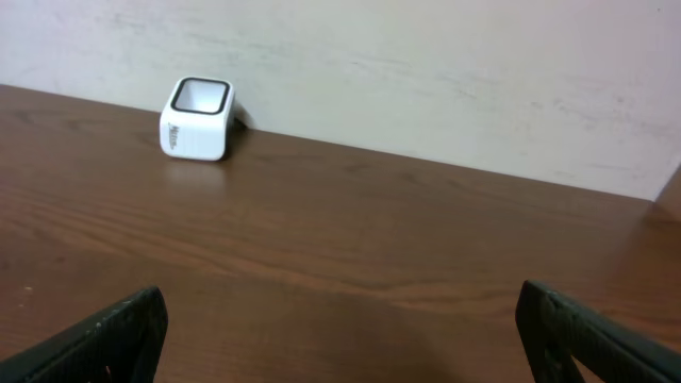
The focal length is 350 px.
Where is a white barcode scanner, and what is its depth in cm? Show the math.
Pixel: (197, 115)
Opposite edges: (160, 113), (231, 122)
Apparent size = √((231 − 160)² + (122 − 113)²) = 72 px
Real size ≈ 9.1 cm
Depth = focal length × real size ÷ apparent size = 350 × 9.1 ÷ 72 = 44.2 cm
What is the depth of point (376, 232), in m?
0.41
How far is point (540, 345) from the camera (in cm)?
8.6
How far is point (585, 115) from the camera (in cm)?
55.3
